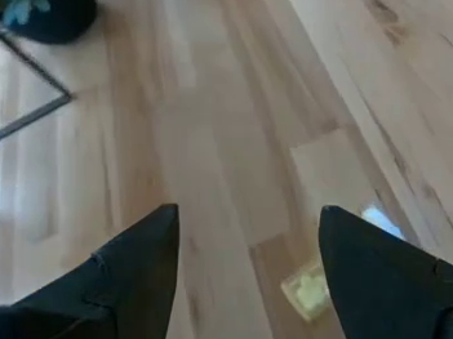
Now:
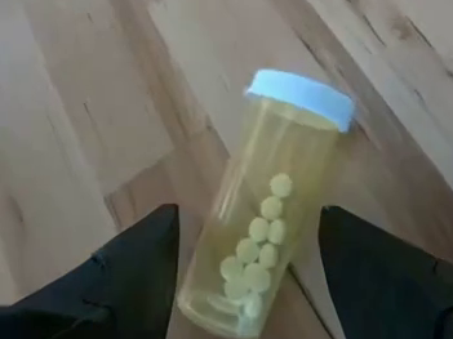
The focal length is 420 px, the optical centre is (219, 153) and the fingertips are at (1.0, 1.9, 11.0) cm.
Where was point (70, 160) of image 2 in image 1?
[229, 224]
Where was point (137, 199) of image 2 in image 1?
[266, 254]
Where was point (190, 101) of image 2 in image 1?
[306, 204]
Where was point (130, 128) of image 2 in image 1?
[268, 213]
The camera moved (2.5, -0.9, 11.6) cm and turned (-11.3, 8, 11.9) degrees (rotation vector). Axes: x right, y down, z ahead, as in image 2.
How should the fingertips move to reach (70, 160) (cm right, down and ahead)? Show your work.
Same point in image 1: (229, 224)
Lens distortion: small
With the camera's turn undone = (229, 224) rotated by (11.3, -8, -11.9) degrees = (176, 144)
Parallax in x = 176 - 70 = 106 px
Pixels from centre = 176 - 219 = -43 px
Depth = (focal length * move right - pixels from centre * move ahead) / parallax = (420 * 2.5 - (-43) * 11.6) / 106 = (1050 - (-498.8)) / 106 = 1548.8 / 106 = 14.6 cm
Right of the camera = (x - centre x) * depth / focal length = (70 - 219) * 14.6 / 420 = -5.2 cm
Down from the camera = (y - centre y) * depth / focal length = (160 - 153) * 14.6 / 420 = 0.2 cm
From the fingertips = (right, down, depth) - fingertips = (-5.2, 0.2, 14.6) - (1.0, 1.9, 11.0) = (-6.2, -1.7, 3.6) cm
Is that point where the fingertips would close? no
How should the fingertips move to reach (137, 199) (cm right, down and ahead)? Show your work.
Same point in image 1: (266, 254)
Lens distortion: small
With the camera's turn undone = (266, 254) rotated by (11.3, -8, -11.9) degrees = (218, 164)
Parallax in x = 218 - 137 = 81 px
Pixels from centre = 218 - 219 = -1 px
Depth = (focal length * move right - pixels from centre * move ahead) / parallax = (420 * 2.5 - (-1) * 11.6) / 81 = (1050 - (-11.6)) / 81 = 1061.6 / 81 = 13.1 cm
Right of the camera = (x - centre x) * depth / focal length = (137 - 219) * 13.1 / 420 = -2.6 cm
Down from the camera = (y - centre y) * depth / focal length = (199 - 153) * 13.1 / 420 = 1.4 cm
From the fingertips = (right, down, depth) - fingertips = (-2.6, 1.4, 13.1) - (1.0, 1.9, 11.0) = (-3.6, -0.5, 2.1) cm
Is that point where the fingertips would close? no
